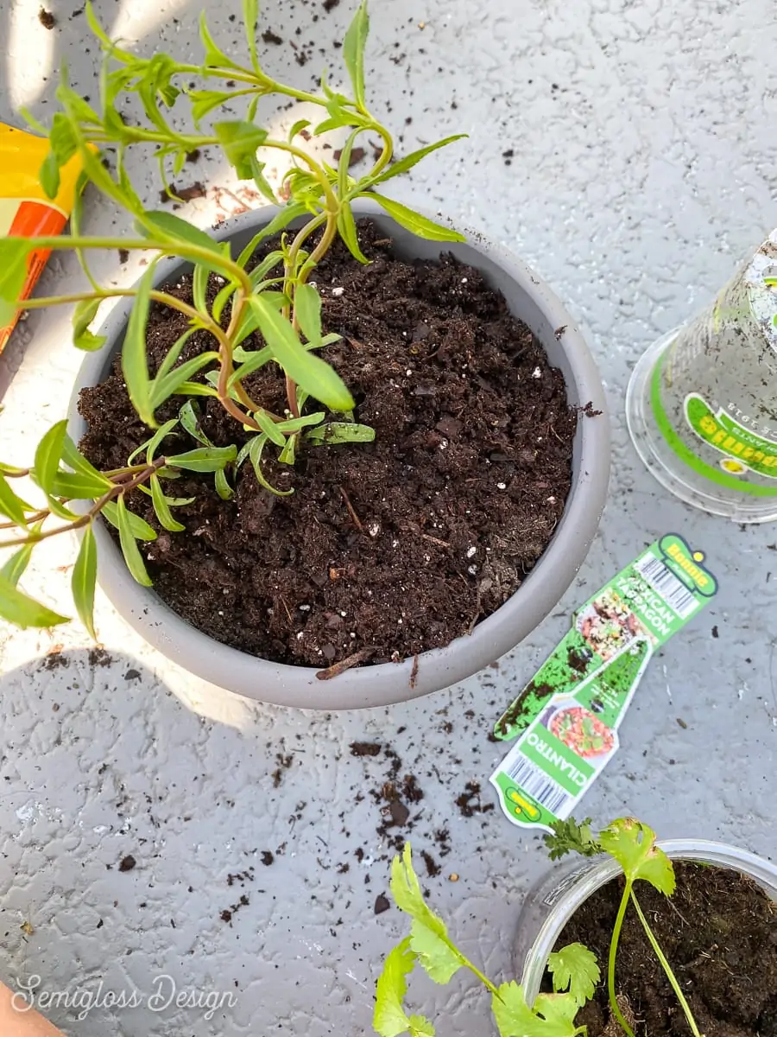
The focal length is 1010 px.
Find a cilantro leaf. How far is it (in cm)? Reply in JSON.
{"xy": [423, 922], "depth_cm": 40.7}
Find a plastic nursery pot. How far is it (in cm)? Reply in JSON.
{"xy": [496, 623], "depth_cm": 46.6}
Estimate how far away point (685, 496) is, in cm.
60.8
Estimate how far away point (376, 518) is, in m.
0.495
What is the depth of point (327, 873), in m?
0.570
